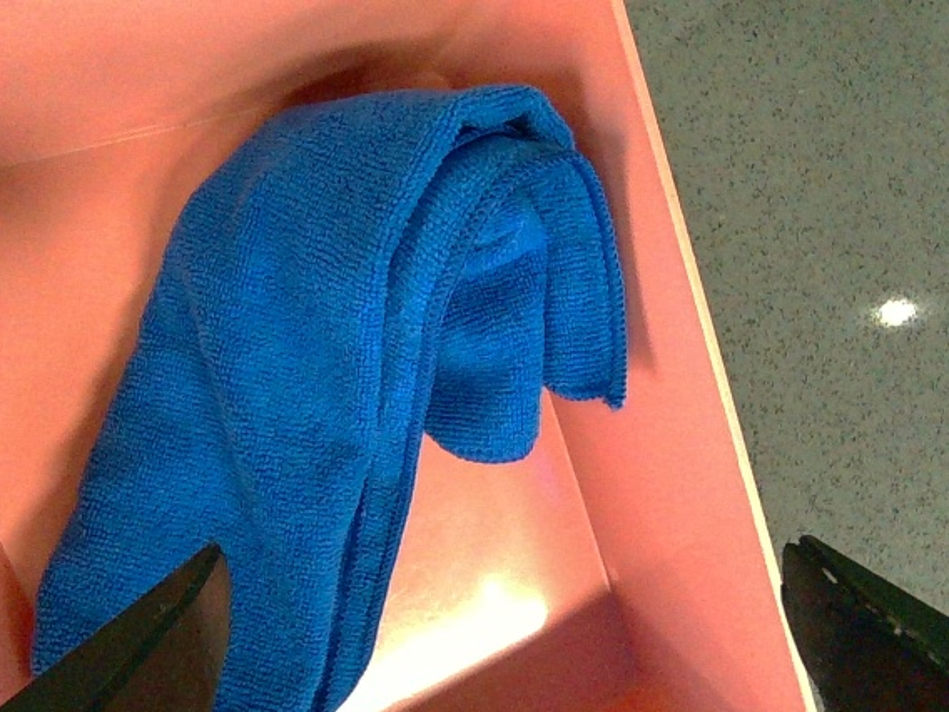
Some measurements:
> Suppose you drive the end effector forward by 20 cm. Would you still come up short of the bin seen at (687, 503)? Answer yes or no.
No
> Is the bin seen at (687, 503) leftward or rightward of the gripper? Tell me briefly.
Right, I think.
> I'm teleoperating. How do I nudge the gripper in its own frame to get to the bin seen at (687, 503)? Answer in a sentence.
Go 7.8 cm to the right, 7.4 cm down and 10.8 cm forward.
